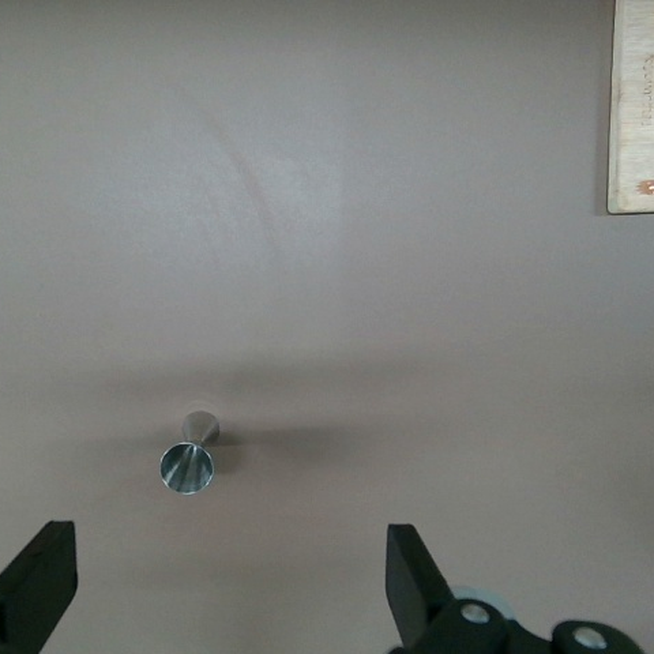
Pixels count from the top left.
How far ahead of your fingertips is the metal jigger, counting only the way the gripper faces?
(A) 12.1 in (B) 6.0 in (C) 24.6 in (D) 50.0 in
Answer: A
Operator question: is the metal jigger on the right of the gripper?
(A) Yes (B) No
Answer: B
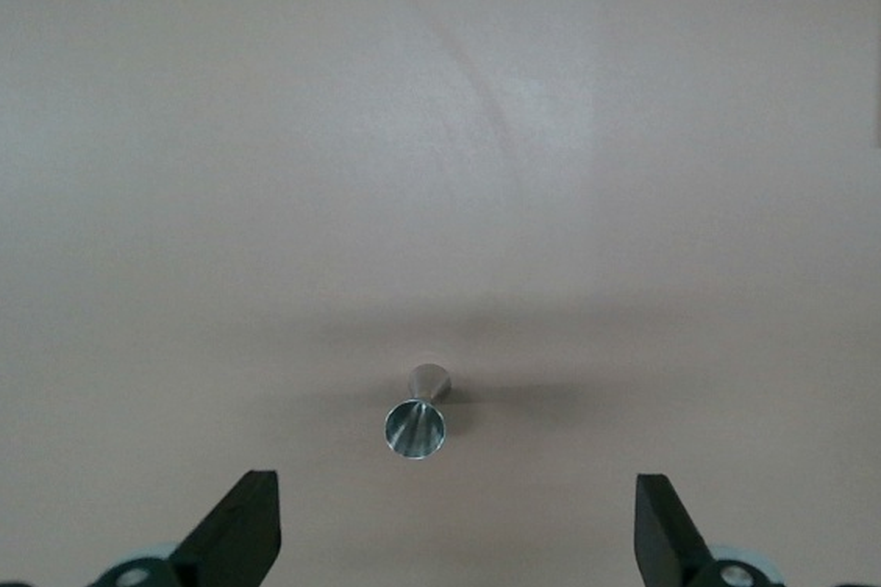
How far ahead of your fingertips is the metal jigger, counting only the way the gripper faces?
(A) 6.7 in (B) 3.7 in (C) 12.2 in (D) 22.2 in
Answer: C
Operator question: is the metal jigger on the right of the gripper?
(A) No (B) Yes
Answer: A
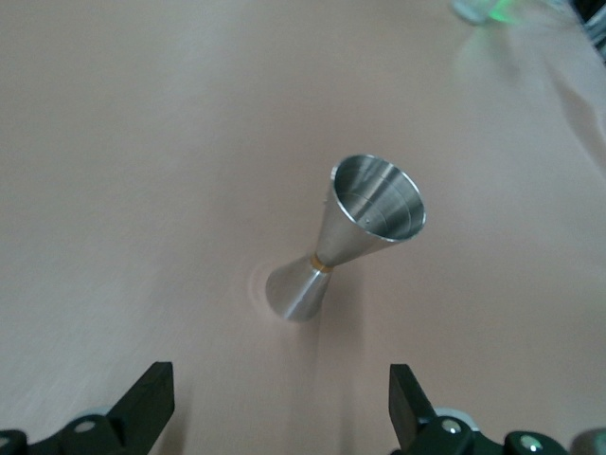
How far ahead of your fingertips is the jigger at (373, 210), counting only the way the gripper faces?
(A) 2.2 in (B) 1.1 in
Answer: B
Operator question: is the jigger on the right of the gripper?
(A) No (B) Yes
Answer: B
